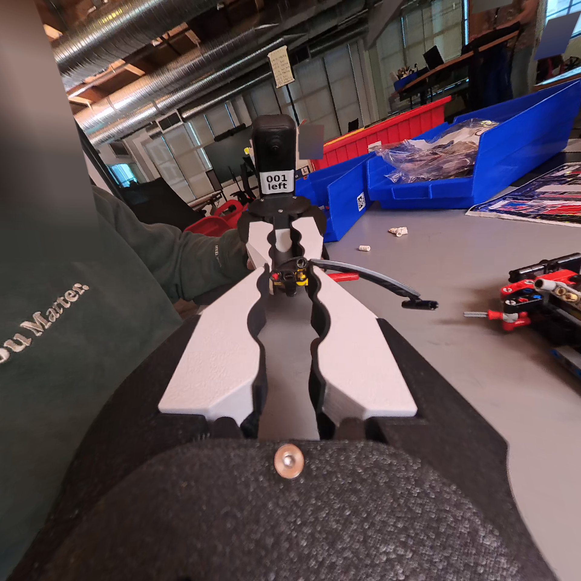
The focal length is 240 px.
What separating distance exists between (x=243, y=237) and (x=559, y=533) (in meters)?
0.256

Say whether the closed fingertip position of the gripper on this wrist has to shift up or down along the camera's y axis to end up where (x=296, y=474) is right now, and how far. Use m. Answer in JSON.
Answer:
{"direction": "down", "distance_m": 0.051}

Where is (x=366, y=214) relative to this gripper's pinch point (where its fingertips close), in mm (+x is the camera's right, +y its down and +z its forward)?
(168, -153, 385)

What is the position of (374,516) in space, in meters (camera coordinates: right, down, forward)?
(0.015, 0.039, 0.042)

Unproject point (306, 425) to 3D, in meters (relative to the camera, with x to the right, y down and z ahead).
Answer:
(0.012, 0.100, 0.180)

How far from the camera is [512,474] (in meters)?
0.120

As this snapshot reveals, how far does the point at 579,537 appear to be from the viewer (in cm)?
9.8

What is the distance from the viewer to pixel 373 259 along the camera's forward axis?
0.355 meters

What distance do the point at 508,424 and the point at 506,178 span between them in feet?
1.337

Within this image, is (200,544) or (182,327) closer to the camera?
(200,544)

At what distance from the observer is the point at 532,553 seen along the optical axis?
4.2cm

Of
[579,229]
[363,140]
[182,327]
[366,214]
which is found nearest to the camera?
[182,327]

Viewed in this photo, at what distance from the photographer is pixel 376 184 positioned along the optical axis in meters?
0.512

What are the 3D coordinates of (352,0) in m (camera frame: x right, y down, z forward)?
(1.119, -5.193, 4.365)

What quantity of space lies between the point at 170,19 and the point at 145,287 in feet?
13.197

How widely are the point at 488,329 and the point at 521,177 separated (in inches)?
14.82

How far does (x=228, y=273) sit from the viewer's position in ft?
1.299

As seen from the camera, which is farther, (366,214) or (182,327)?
(366,214)

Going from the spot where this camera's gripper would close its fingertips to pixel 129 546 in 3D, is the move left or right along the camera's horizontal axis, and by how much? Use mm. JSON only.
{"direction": "left", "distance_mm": 26}

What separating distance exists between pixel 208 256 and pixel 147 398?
366mm

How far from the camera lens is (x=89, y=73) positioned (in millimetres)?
3015

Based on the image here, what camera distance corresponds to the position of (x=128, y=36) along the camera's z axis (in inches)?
108.40

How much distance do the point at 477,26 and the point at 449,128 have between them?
412.7 cm

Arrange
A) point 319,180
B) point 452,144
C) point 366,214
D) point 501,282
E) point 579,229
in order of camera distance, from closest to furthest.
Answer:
point 501,282, point 579,229, point 452,144, point 366,214, point 319,180

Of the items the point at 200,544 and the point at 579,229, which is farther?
the point at 579,229

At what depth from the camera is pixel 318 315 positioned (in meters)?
0.103

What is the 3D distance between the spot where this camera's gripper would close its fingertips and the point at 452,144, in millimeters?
472
